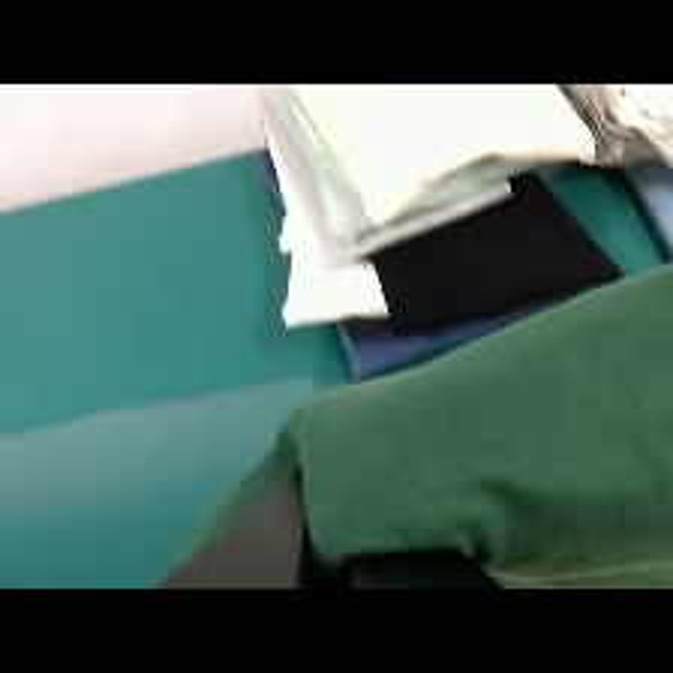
How far does the spot at <271, 563> lie from the point of view of this shot, in centimetres? No need to be exact.

Roughly 11 centimeters from the viewpoint.

What's the distance from my viewpoint to the spot at <232, 542>, in centimetres? No need to be exact.

About 12 centimeters from the camera.

Estimate how far from the lens the spot at <443, 566> is. (Unit: centimetres) No need to be exact.

Depth: 11 centimeters.

